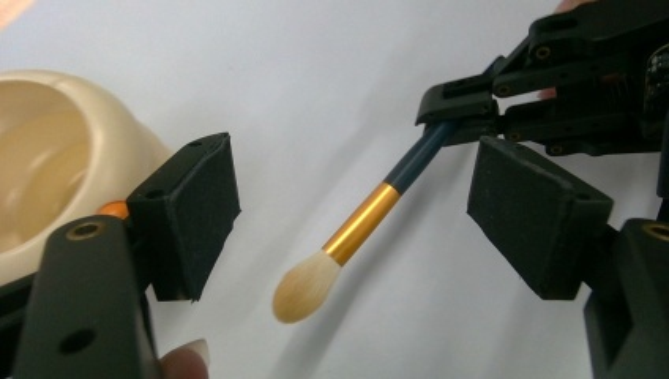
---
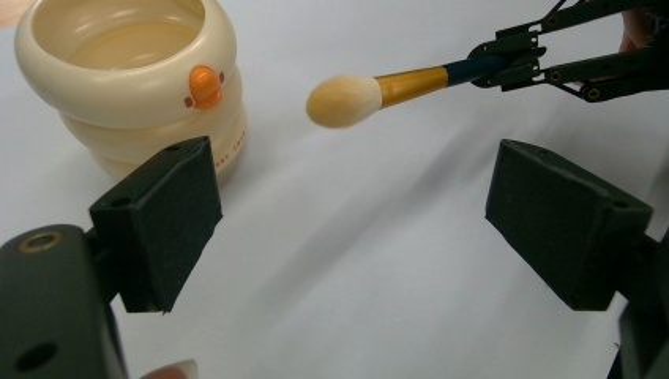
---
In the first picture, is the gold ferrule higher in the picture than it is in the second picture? no
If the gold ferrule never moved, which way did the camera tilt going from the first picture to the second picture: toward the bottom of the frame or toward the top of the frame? toward the bottom of the frame
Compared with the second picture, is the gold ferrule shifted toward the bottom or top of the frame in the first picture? bottom
